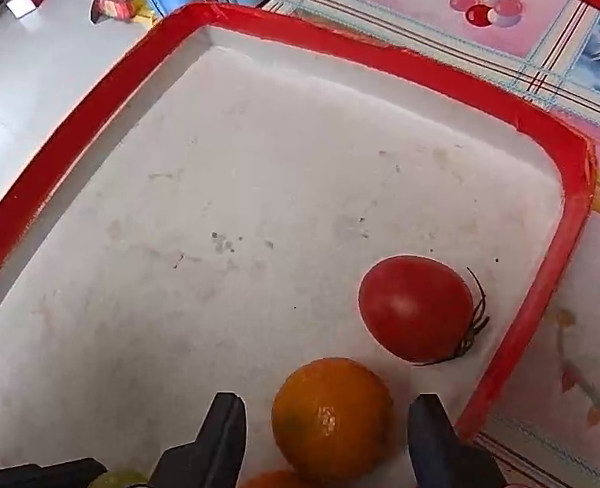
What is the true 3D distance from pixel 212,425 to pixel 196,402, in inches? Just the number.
2.4
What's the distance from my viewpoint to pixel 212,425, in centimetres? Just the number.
10.0
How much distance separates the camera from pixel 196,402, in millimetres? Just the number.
157
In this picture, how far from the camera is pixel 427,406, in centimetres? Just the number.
10.5
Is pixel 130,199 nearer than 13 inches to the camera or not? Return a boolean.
true
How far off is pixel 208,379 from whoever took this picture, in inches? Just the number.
6.3
